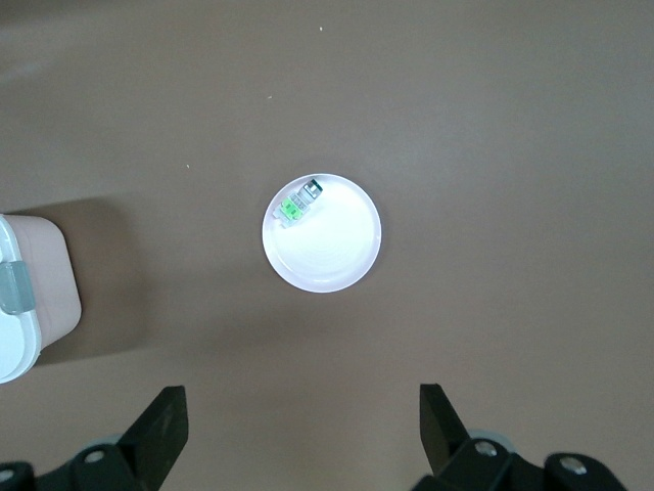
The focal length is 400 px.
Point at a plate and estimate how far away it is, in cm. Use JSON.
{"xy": [325, 253], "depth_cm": 63.1}
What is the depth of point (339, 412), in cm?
66.2
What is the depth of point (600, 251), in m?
0.62
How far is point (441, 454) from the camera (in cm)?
11.9
